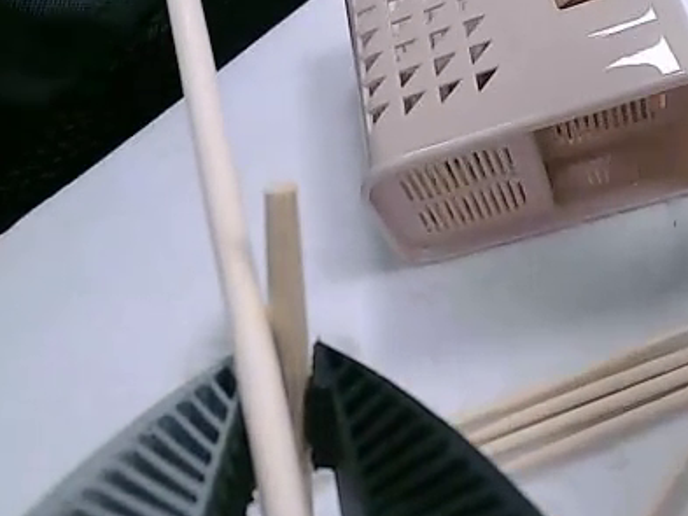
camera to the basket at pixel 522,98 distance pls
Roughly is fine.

288 millimetres

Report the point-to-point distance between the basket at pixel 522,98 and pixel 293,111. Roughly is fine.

151 millimetres

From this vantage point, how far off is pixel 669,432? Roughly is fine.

276 millimetres

